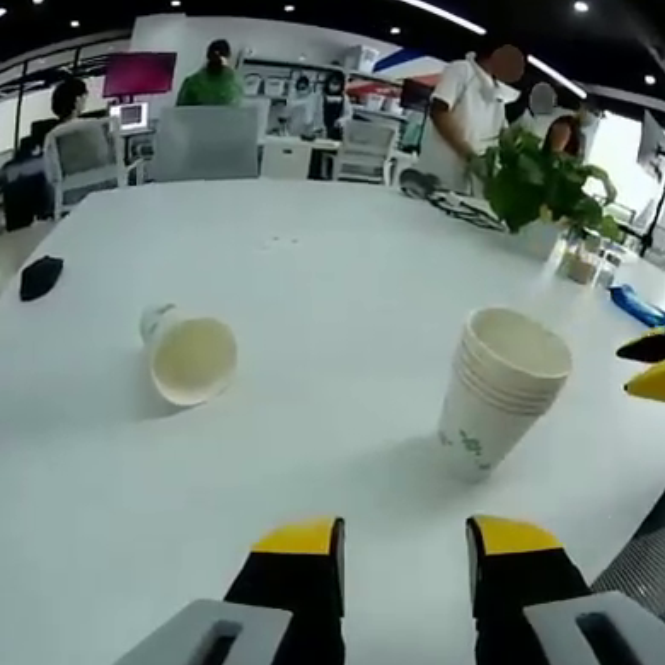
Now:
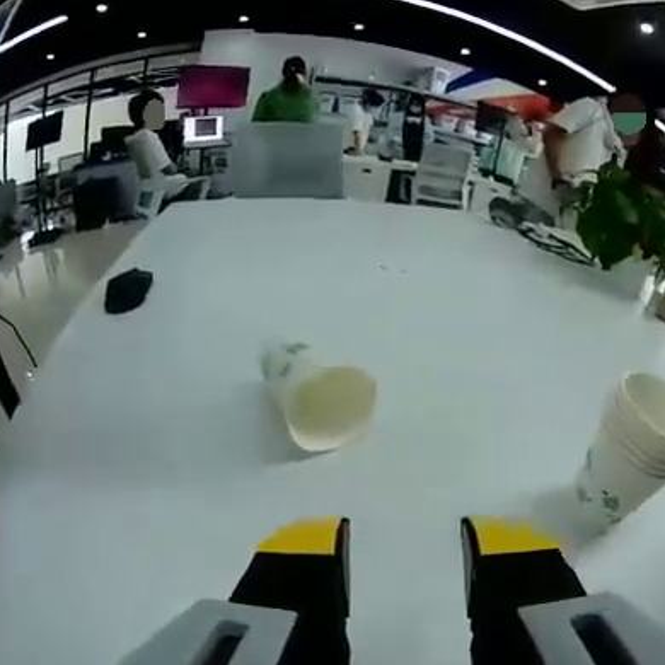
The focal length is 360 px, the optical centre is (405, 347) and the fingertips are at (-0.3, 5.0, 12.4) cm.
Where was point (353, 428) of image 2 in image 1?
[218, 381]
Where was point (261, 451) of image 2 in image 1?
[137, 409]
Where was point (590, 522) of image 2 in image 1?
[460, 468]
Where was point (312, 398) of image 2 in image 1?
[174, 352]
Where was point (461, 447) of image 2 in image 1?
[327, 398]
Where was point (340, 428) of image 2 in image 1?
[205, 381]
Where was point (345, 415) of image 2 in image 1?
[208, 368]
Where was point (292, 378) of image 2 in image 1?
[156, 336]
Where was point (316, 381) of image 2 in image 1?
[175, 335]
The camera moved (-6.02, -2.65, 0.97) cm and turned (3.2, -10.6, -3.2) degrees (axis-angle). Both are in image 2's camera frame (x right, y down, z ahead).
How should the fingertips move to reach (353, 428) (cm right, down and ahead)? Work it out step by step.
In image 1: (218, 381)
Lens distortion: too large to triangulate
Depth by eye ≈ 27.6 cm
Right of the camera ≈ -4.1 cm
Down from the camera ≈ 6.4 cm
From the fingertips = (right, down, depth) - fingertips = (-4.1, 6.4, 27.6) - (-0.3, 5.0, 12.4) = (-3.8, 1.4, 15.2) cm
Is that point where the fingertips would close? no
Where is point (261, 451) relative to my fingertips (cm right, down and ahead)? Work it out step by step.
In image 1: (137, 409)
Lens distortion: noticeable, but triangulation still works here
With the camera's turn undone = (137, 409) rotated by (-3.2, 10.6, 3.2) degrees = (224, 410)
Disparity in y = 410 - 451 = -41 px
Pixels from centre = 410 - 347 = 63 px
Depth = (focal length * move down - pixels from centre * move ahead) / disparity = (360 * (-2.65) - 63 * 0.97) / (-41) = (-954 - 61.11) / (-41) = -1015.11 / (-41) = 24.8 cm
Right of the camera ≈ -10.9 cm
Down from the camera ≈ 7.8 cm
From the fingertips = (right, down, depth) - fingertips = (-10.9, 7.8, 24.8) - (-0.3, 5.0, 12.4) = (-10.6, 2.8, 12.4) cm
Is that point where the fingertips would close? no
